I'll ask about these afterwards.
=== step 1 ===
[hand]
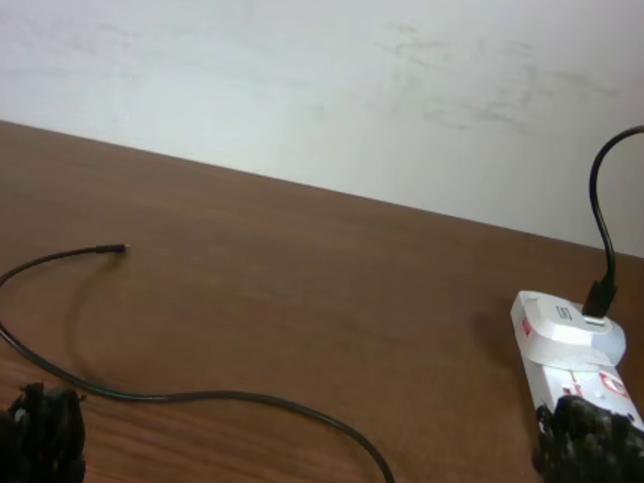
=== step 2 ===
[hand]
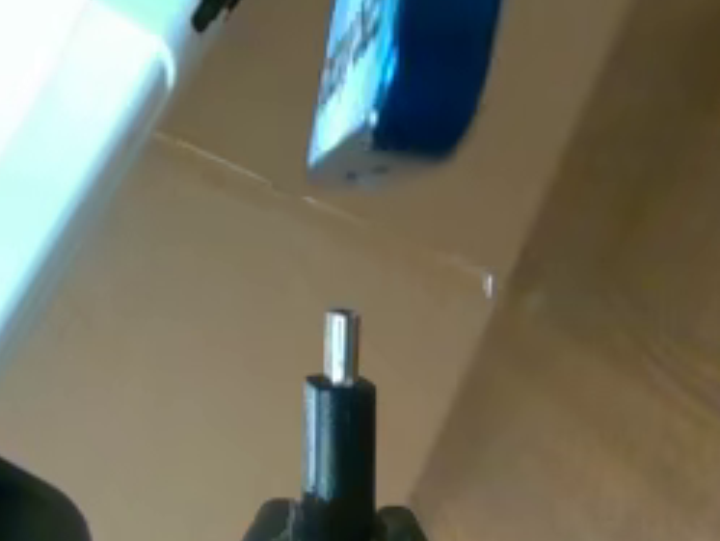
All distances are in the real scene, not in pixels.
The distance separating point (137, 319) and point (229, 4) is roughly 0.709 m.
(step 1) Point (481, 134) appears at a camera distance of 0.575 m.
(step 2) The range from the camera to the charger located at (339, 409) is 0.091 m.
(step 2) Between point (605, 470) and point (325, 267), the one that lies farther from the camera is point (325, 267).
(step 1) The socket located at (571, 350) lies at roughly 0.340 m from the camera.
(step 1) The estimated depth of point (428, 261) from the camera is 0.511 m.
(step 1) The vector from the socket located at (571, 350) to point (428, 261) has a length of 0.191 m.
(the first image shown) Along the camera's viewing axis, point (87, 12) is 0.576 m out.
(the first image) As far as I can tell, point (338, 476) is 0.278 m from the camera.
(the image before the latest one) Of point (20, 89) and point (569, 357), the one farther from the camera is point (20, 89).
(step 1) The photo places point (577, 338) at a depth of 0.338 m.
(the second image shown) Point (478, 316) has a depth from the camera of 0.925 m.
